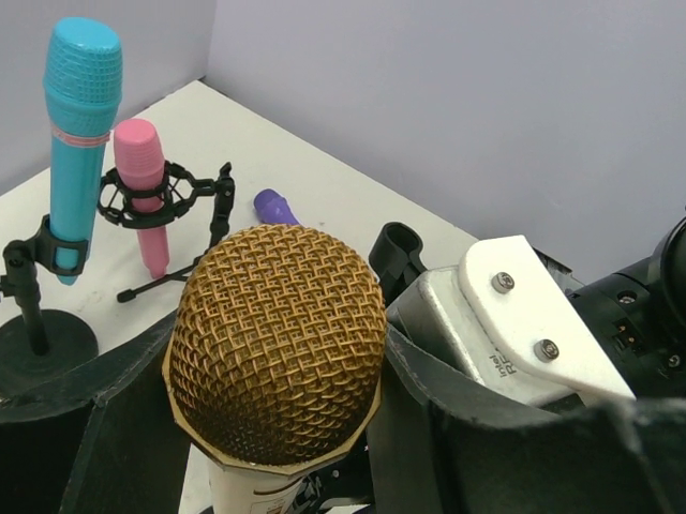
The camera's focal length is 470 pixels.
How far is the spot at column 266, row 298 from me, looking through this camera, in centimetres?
9.3

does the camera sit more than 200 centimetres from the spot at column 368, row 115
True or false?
False

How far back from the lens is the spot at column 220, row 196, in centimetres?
48.7

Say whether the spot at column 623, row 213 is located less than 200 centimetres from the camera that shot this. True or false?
True

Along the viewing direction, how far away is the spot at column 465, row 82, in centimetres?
78.8

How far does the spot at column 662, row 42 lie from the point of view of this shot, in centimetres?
66.6

